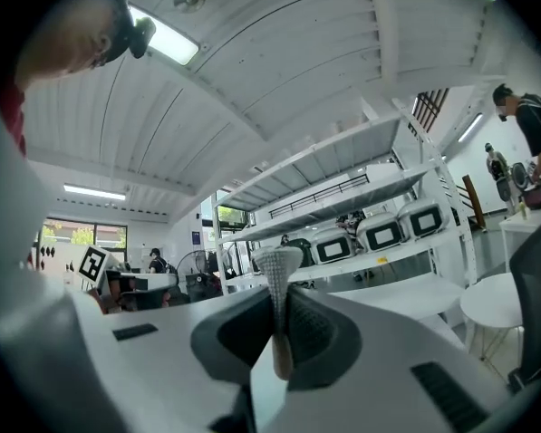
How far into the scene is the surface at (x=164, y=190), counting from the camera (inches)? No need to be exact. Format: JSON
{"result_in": 90}
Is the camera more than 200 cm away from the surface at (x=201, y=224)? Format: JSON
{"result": true}
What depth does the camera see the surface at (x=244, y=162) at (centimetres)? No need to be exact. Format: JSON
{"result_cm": 210}
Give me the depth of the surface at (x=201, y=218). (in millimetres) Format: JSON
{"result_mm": 4864}
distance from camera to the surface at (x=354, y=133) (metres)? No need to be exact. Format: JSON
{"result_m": 0.76}
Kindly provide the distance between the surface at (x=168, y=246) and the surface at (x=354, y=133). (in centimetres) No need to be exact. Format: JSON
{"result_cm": 469}
